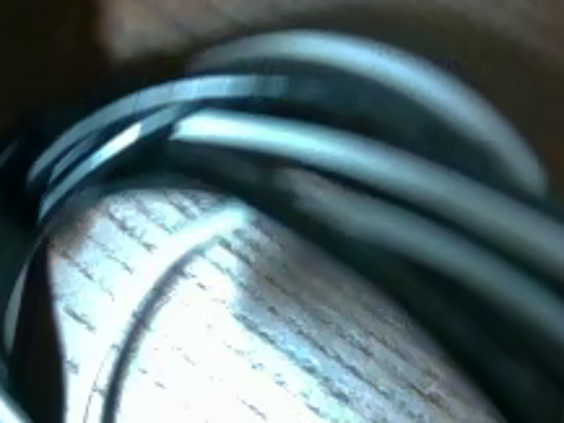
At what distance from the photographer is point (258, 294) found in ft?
0.412

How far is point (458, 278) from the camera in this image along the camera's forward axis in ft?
0.375

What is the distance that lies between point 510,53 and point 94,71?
5.7cm

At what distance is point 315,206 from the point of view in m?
0.117

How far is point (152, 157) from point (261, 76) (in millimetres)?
19

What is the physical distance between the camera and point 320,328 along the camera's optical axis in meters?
0.124

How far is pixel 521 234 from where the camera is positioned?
0.111m

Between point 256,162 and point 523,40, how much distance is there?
36 mm

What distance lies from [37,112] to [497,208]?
0.067m

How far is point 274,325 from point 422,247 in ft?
0.083

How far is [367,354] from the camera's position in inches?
4.86

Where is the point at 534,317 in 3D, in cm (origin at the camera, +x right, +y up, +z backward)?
(3.1, -1.4, -11.3)

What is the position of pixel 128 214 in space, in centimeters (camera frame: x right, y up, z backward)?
(-2.4, 0.0, -12.8)

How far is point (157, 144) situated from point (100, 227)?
0.019 metres

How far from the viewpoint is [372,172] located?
11.3 centimetres

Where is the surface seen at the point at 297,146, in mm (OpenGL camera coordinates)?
(2, 8, -114)

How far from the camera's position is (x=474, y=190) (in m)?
0.111

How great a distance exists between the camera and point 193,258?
0.127 metres
